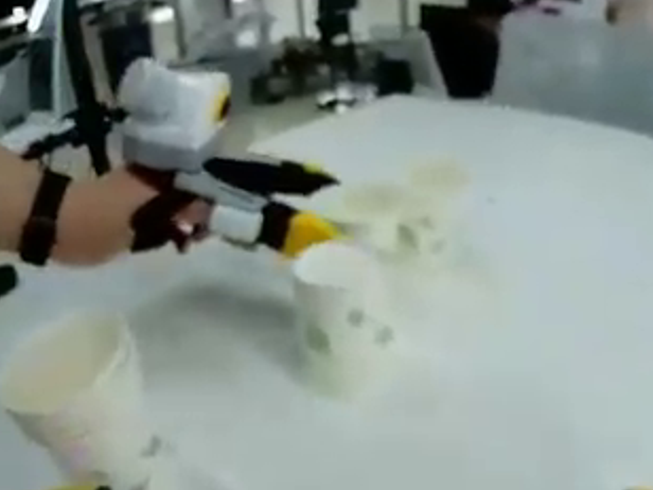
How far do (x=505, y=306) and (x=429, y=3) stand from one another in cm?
562.0

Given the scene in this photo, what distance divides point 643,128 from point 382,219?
2.893ft

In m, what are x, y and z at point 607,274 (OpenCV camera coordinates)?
(0.257, 0.021, 0.356)

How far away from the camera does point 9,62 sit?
4.38 metres

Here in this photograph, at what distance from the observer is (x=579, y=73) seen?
893 millimetres

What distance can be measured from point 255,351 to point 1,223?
0.21m

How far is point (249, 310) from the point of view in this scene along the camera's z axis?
0.37 metres

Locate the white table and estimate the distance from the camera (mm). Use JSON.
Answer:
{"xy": [571, 376], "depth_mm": 258}

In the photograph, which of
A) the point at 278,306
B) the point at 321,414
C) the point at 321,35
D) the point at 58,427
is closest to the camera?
the point at 58,427

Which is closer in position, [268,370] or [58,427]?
[58,427]

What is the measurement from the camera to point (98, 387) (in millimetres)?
161

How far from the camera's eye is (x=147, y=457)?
0.19m

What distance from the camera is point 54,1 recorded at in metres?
0.50

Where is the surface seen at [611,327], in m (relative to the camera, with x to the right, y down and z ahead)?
(0.219, 0.059, 0.293)

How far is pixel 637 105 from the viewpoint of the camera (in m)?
0.82

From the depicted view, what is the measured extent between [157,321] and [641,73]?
1.06 metres

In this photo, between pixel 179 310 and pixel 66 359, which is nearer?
pixel 66 359

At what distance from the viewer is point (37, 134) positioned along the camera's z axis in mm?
560
